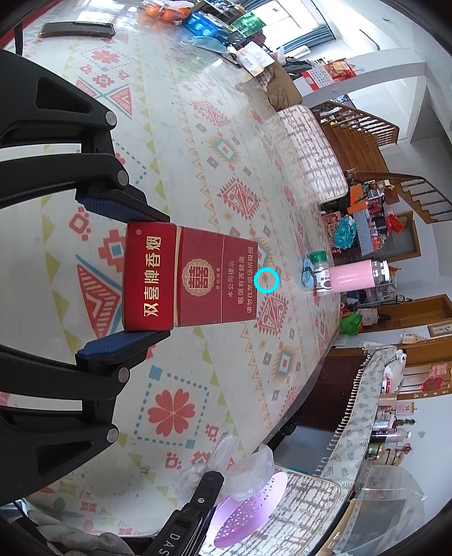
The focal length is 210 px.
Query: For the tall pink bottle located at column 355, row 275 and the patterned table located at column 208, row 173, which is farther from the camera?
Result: tall pink bottle
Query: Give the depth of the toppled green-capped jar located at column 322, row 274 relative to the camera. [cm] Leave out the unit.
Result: 45.2
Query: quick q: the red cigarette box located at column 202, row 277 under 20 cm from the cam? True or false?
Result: True
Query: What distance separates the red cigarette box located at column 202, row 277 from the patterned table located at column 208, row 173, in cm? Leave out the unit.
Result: 21.2
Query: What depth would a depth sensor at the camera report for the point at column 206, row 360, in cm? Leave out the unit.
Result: 21.9
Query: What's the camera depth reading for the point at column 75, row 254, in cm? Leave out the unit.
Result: 14.2
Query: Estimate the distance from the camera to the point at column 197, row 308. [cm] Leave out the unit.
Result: 11.8
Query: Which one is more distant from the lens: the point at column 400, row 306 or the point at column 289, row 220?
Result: point at column 400, row 306
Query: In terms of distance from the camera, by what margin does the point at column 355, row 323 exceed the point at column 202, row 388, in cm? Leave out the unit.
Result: 228.1
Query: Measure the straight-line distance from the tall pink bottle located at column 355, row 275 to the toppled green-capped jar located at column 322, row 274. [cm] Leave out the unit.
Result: 9.6
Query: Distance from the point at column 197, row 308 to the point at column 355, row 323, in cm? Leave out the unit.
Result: 308.9
